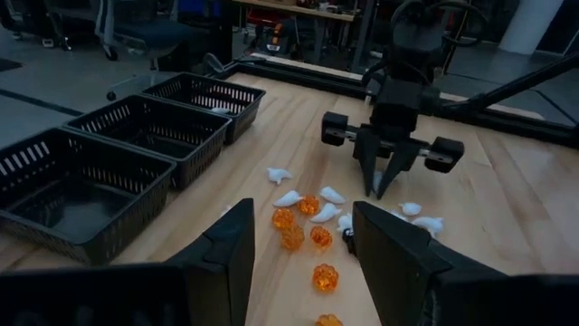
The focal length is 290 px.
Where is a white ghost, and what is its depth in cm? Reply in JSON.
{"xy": [328, 194], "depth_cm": 34.8}
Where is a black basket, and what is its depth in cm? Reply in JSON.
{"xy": [85, 186], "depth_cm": 31.4}
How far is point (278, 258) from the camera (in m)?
0.268
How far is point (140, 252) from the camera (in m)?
0.257
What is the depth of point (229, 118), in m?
0.375
